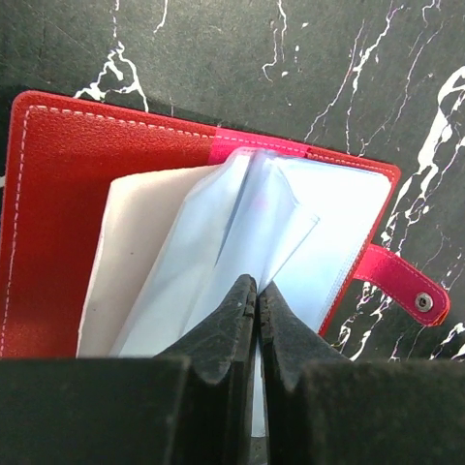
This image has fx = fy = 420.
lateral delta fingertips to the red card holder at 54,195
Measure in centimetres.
Just about 6.2 cm left.
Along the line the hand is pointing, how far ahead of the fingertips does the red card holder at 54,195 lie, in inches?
That'd be 0.4 in.
